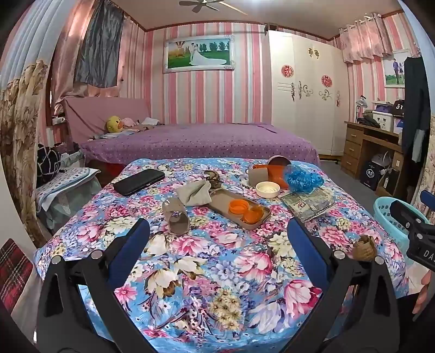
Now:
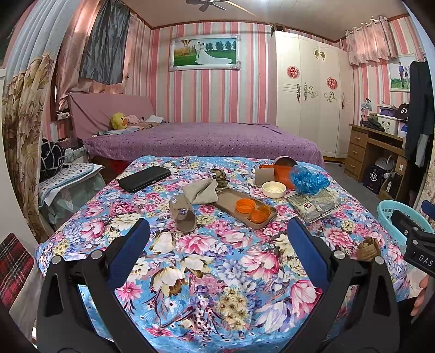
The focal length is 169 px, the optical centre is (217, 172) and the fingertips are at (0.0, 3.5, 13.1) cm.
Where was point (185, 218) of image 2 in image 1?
[178, 220]
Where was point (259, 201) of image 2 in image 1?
[253, 201]
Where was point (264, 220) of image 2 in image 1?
[257, 221]
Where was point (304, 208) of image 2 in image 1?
[298, 208]
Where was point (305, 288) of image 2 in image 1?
[299, 288]
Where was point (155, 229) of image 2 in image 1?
[150, 231]
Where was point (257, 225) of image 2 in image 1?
[250, 226]
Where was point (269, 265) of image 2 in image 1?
[262, 266]
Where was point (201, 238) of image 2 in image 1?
[194, 240]
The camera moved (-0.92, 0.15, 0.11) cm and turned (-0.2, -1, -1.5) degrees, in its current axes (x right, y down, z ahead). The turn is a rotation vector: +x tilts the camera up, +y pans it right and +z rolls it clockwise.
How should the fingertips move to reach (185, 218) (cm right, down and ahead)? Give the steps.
Same point in image 1: (178, 220)
Lens distortion: small
Corrected for the turn = (178, 220) rotated by (0.2, 1, 1.5) degrees = (180, 218)
Parallax in x = 180 - 185 = -5 px, too small to triangulate
Estimated depth: about 26.8 cm
Right of the camera: about -5.3 cm
Down from the camera: about 7.6 cm
From the fingertips = (right, down, depth) - fingertips = (-5.3, 7.6, 26.8) - (0.0, 3.5, 13.1) = (-5.3, 4.1, 13.7) cm
Would closing now pinch that exact spot? no
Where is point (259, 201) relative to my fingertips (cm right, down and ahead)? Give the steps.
Same point in image 1: (253, 201)
Lens distortion: small
Corrected for the turn = (253, 201) rotated by (0.2, 1, 1.5) degrees = (255, 201)
Parallax in x = 255 - 259 = -4 px, too small to triangulate
Estimated depth: about 35.6 cm
Right of the camera: about 9.3 cm
Down from the camera: about 6.2 cm
From the fingertips = (right, down, depth) - fingertips = (9.3, 6.2, 35.6) - (0.0, 3.5, 13.1) = (9.3, 2.7, 22.5) cm
Would closing now pinch that exact spot? no
